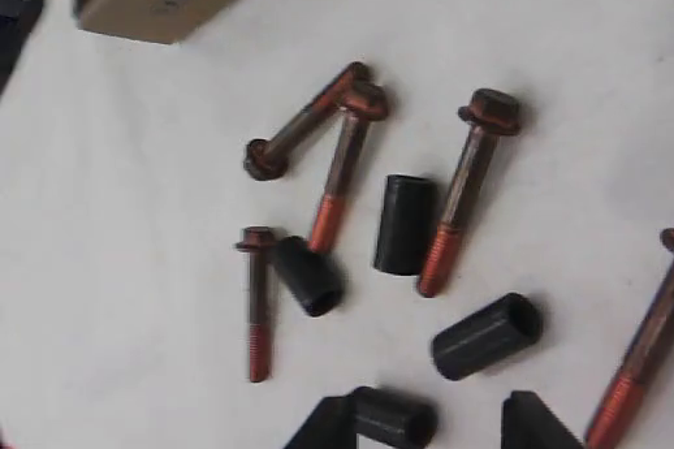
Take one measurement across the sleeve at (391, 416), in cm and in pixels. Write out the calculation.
Physical size ≈ 3.4 cm
Edge pixels: (356, 405), (436, 432)
Apparent size = √((436 - 356)² + (432 - 405)²) = 84 px
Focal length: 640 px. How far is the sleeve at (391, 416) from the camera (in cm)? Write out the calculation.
Distance = focal length · physical size / apparent size = 640 · 3.4 / 84 = 25.9 cm
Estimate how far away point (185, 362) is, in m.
0.38
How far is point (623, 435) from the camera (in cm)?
19.1
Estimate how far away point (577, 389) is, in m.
0.20
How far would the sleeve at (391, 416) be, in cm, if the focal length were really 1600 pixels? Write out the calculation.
Distance = focal length · physical size / apparent size = 1600 · 3.4 / 84 = 64.8 cm
